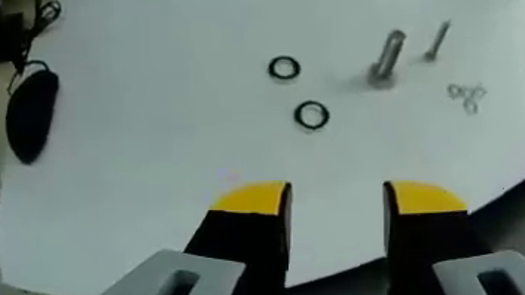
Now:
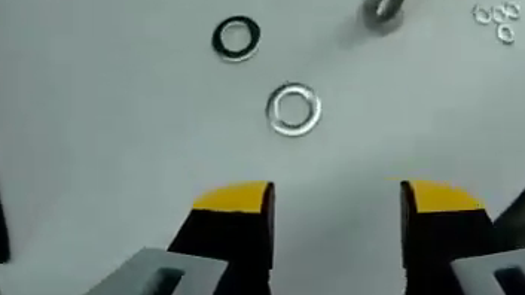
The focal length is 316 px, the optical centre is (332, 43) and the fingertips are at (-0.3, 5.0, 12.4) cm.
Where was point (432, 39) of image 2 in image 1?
[414, 100]
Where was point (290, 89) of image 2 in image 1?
[312, 105]
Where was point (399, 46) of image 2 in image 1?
[390, 99]
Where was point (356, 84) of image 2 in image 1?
[356, 112]
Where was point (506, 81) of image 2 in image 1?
[466, 136]
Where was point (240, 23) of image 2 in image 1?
[288, 61]
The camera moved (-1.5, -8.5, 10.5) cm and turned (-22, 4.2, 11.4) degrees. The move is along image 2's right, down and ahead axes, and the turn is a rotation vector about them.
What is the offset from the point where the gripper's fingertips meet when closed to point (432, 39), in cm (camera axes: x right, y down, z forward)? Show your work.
Same point in image 1: (414, 100)
Lens distortion: small
Without the rotation = (414, 100) rotated by (22, -4.2, -11.4) degrees = (388, -37)
Shift in y = -37 - 39 = -76 px
Pixels from centre = -37 - 43 = -80 px
Depth = (focal length · move down - pixels from centre · move ahead) / shift = (316 · (-8.5) - (-80) · 10.5) / (-76) = (-2686 - (-840)) / (-76) = -1846 / (-76) = 24.3 cm
Right of the camera ≈ 7.9 cm
Down from the camera ≈ -0.3 cm
Offset = (right, down, depth) - fingertips = (7.9, -0.3, 24.3) - (-0.3, 5.0, 12.4) = (8.2, -5.3, 11.9) cm
Between the fingers? no
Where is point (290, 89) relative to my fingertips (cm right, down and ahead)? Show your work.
Same point in image 1: (312, 105)
Lens distortion: small
Without the rotation = (312, 105) rotated by (22, -4.2, -11.4) degrees = (289, -12)
Shift in y = -12 - 89 = -101 px
Pixels from centre = -12 - 43 = -55 px
Depth = (focal length · move down - pixels from centre · move ahead) / shift = (316 · (-8.5) - (-55) · 10.5) / (-101) = (-2686 - (-577.5)) / (-101) = -2108.5 / (-101) = 20.9 cm
Right of the camera = (x - centre x) · depth / focal length = (290 - 332) · 20.9 / 316 = -2.8 cm
Down from the camera = (y - centre y) · depth / focal length = (89 - 43) · 20.9 / 316 = 3.0 cm
Offset = (right, down, depth) - fingertips = (-2.8, 3.0, 20.9) - (-0.3, 5.0, 12.4) = (-2.5, -2.0, 8.5) cm
Between the fingers? no
